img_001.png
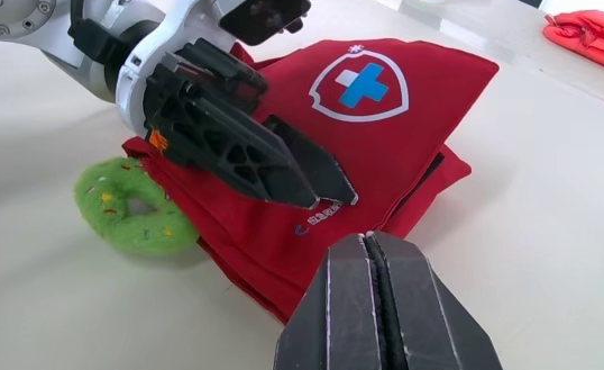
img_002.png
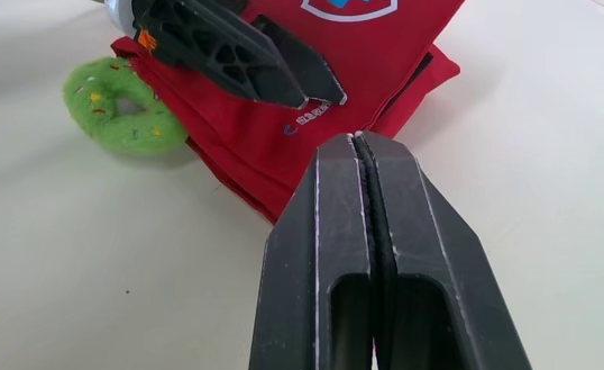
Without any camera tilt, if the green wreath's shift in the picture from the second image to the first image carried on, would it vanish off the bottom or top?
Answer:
bottom
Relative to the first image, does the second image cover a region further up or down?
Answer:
down
